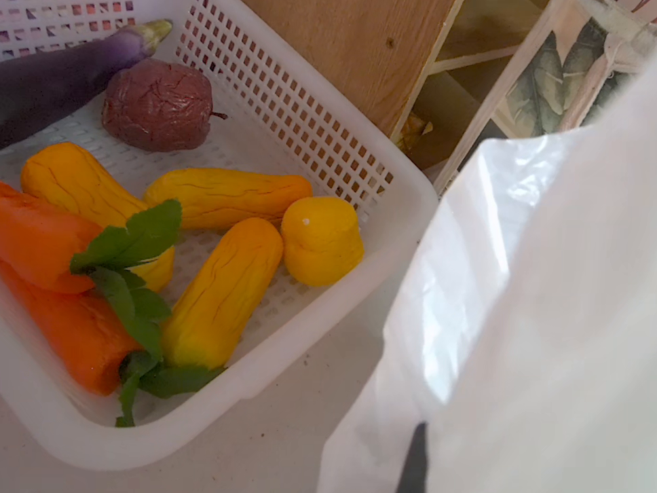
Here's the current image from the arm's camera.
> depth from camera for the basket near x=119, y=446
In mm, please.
209 mm.
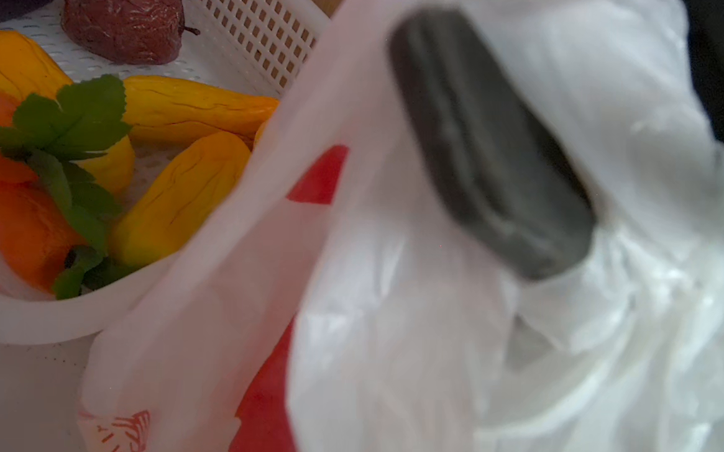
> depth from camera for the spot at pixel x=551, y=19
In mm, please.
44 mm.
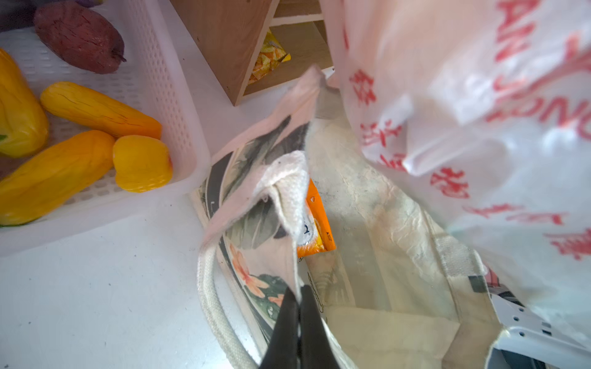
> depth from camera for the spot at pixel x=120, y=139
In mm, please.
250 mm.
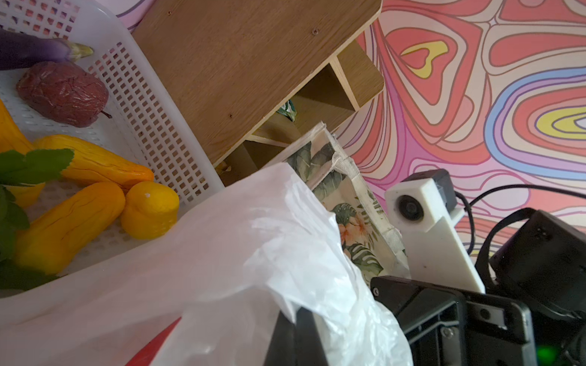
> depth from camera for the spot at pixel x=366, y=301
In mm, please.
105 mm.
